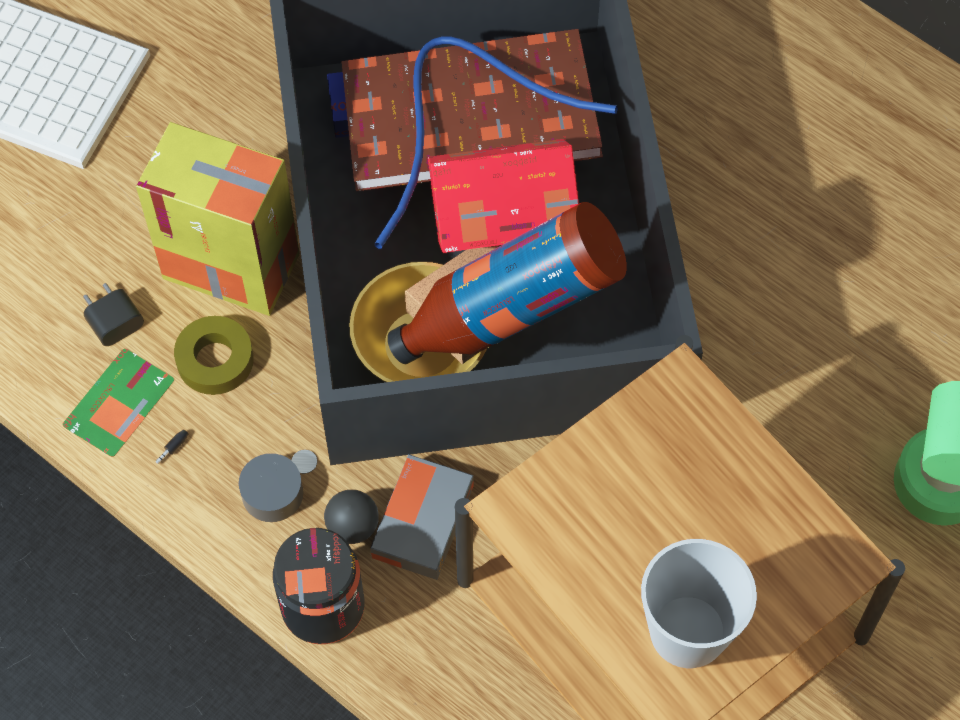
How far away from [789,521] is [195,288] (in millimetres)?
564

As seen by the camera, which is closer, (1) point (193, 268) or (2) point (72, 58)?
(1) point (193, 268)

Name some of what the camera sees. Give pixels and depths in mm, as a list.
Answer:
- coin (305, 461): 1721 mm
- jar (318, 586): 1575 mm

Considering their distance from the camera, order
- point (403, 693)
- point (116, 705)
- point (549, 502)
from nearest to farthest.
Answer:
1. point (549, 502)
2. point (403, 693)
3. point (116, 705)

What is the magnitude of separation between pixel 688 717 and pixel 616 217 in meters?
0.52

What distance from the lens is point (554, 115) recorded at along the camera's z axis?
5.794 ft

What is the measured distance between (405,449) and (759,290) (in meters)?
0.34

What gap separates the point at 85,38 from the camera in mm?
1887

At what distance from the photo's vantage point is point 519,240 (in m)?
1.60

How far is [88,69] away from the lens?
187.3cm

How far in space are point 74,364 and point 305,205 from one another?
0.25 metres

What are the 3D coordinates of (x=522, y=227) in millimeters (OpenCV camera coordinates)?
(34, -106, 1684)

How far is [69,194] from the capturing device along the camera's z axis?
1.84 m

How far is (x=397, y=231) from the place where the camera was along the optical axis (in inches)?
71.46

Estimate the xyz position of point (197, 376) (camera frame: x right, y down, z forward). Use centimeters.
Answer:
(-23.4, 1.4, 173.7)

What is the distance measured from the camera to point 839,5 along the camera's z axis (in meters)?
1.92

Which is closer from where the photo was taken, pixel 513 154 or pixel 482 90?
pixel 513 154

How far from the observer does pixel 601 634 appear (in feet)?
4.90
